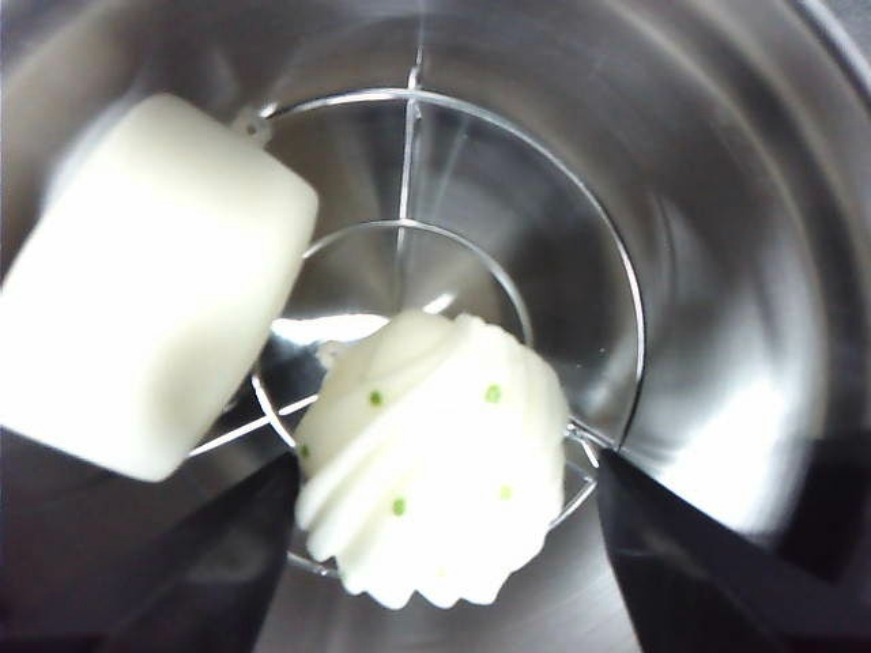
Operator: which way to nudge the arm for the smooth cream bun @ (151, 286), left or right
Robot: left
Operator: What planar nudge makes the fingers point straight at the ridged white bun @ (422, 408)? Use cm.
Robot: 0.5 left, then 2.3 up
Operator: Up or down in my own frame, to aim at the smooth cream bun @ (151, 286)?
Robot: up
